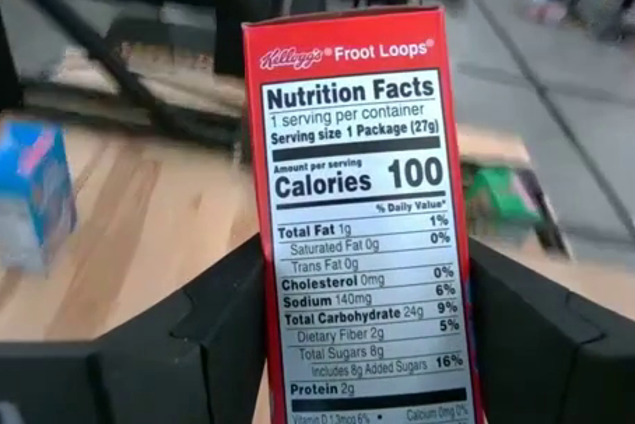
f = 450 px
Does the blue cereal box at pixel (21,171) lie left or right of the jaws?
left
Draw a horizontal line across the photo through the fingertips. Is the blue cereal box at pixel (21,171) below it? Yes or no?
no
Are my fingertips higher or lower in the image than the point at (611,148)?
lower
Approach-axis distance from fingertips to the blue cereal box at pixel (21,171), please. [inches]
~9.6 in
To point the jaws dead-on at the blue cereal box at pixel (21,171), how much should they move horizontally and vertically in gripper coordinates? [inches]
left 9.8 in, down 2.7 in
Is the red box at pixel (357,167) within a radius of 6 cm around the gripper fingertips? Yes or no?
yes
